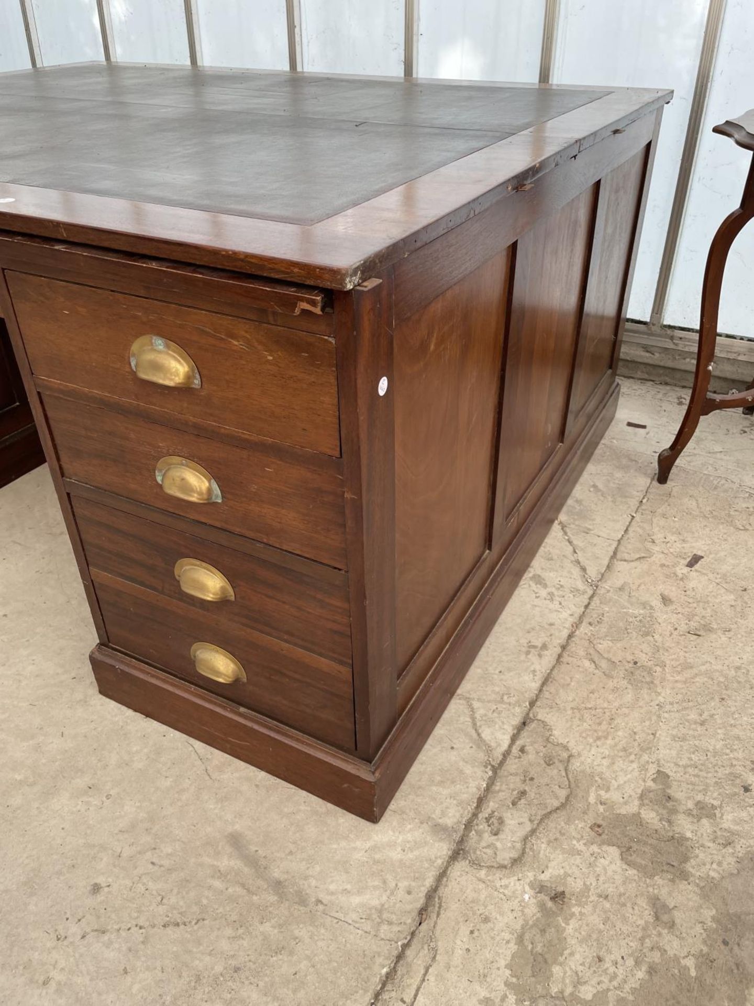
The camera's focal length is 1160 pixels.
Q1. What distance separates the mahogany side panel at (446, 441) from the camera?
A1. About 1.41 meters

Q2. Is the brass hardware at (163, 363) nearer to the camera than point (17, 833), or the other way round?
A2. The brass hardware at (163, 363)

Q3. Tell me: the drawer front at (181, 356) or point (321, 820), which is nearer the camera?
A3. The drawer front at (181, 356)

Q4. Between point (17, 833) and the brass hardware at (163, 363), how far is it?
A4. About 0.65 meters

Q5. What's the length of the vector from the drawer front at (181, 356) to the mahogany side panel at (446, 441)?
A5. About 0.35 meters

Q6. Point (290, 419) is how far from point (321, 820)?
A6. About 0.56 meters

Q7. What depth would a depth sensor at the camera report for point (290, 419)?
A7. About 1.20 meters

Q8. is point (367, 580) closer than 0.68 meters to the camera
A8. No

